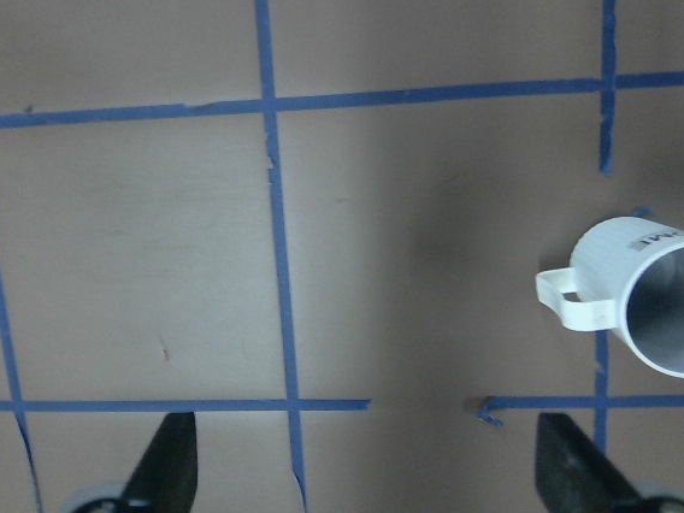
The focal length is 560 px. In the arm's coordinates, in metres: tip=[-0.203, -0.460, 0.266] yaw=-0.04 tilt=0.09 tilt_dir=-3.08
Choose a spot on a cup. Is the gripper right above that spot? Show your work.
Cup: at (630, 283)
Going straight down, the gripper lands at: (369, 258)
Gap right in the image ~ 0.149 m
Gap up in the image ~ 0.002 m
Image right, in the arm's axes = (cos(yaw), sin(yaw)) = (cos(-0.04), sin(-0.04)) = (0.999, -0.040)
Image up, in the arm's axes = (-sin(yaw), cos(yaw)) = (0.040, 0.999)
Move = gap right * image right + gap up * image up = 0.149 * (0.999, -0.040) + 0.002 * (0.040, 0.999) = (0.149, -0.004) m
Target = tip + move = (-0.203, -0.460) + (0.149, -0.004) = (-0.054, -0.464) m
Length of the move = sqrt(0.149**2 + (-0.004)**2) = 0.149 m
Lined up (within 0.02 m)? 0.149 >= 0.02, so no
